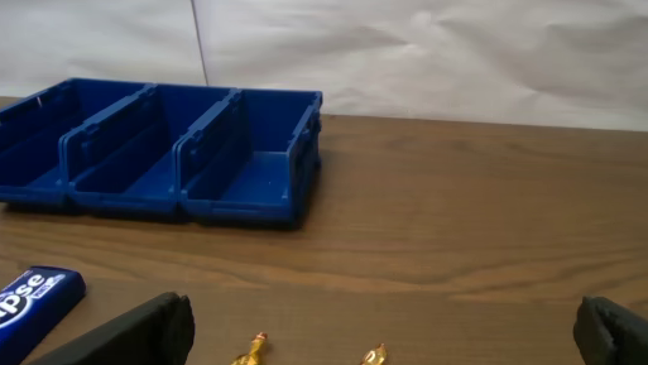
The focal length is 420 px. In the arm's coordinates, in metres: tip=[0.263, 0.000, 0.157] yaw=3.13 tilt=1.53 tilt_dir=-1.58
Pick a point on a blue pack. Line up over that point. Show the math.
Blue pack: at (23, 306)
Spot straight below the gripper: below the picture
Offset right in the picture ≈ -0.232 m
Offset up in the picture ≈ 0.107 m
Picture right, in the arm's axes = (cos(yaw), sin(yaw)) = (cos(3.13), sin(3.13)) = (-1.000, 0.012)
Picture up, in the arm's axes = (-sin(yaw), cos(yaw)) = (-0.012, -1.000)
Move = offset right × picture right + offset up × picture up = -0.232 × (-1.000, 0.012) + 0.107 × (-0.012, -1.000) = (0.231, -0.110) m
New position = tip + move = (0.263, 0.000) + (0.231, -0.110) = (0.494, -0.110) m
Distance to move = √(0.231² + (-0.110)²) = 0.256 m
Lined up to begin with (within 0.02 m)? 0.256 ≥ 0.02, so no
